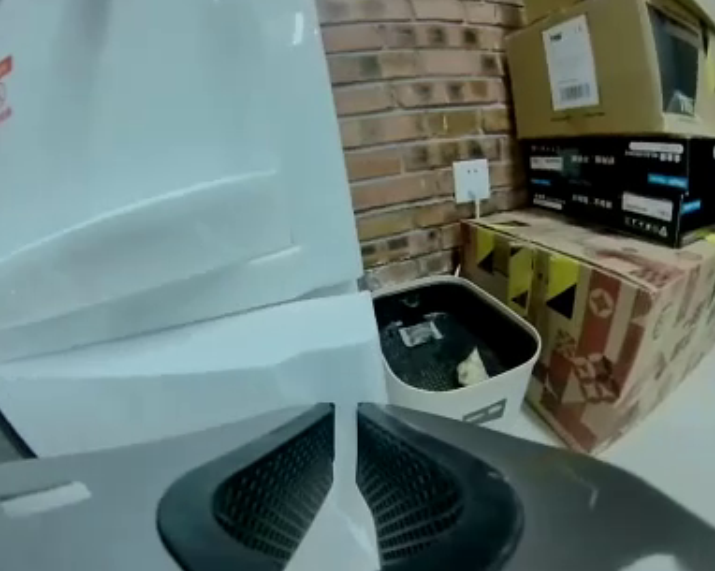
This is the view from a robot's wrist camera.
- Estimate the true distance between pixel (568, 77) and the small white waste bin at (452, 347). Measure in centimetres. Number only.
= 51.4
- If I'm looking through this camera, how far away is the small white waste bin at (452, 347), in centimetres? Number only.
= 44.2
- Which of pixel (395, 397) and pixel (330, 156) is at the greater distance from the camera?
= pixel (395, 397)
- Give the depth of pixel (126, 90) relative to the camera. Measure in centimetres. Number only.
= 9.6
